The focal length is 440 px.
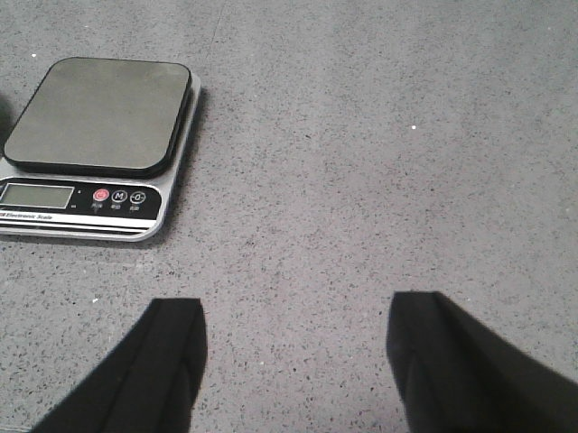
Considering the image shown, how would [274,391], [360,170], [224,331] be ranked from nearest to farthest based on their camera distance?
[274,391]
[224,331]
[360,170]

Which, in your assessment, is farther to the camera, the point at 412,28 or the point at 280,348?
the point at 412,28

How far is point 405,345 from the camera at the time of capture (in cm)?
9.8

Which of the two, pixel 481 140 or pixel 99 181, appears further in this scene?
pixel 481 140

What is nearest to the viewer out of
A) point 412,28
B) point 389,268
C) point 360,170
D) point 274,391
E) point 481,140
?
point 274,391

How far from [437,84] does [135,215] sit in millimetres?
347

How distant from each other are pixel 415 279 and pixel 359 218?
6.8 cm

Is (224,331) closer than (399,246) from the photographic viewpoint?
Yes

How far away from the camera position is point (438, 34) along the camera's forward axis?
21.65 inches

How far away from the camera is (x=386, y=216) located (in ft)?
1.238

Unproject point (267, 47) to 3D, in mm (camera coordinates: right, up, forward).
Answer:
(-22, 187, 526)

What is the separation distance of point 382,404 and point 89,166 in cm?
27.9

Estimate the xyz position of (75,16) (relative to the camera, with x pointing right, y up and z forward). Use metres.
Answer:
(-0.261, 0.235, 0.555)

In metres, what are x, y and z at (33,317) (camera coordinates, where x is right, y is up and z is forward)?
(-0.177, -0.079, 0.315)

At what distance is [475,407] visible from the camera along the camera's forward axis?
0.077 metres

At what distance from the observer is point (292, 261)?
34.8 centimetres

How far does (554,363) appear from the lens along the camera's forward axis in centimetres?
30.4

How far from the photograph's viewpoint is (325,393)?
289 millimetres

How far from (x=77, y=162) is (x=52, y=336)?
13.5 centimetres

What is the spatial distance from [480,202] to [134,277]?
0.964ft

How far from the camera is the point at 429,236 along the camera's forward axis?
0.366 meters

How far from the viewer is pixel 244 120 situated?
1.466 feet

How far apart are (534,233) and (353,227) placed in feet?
0.488
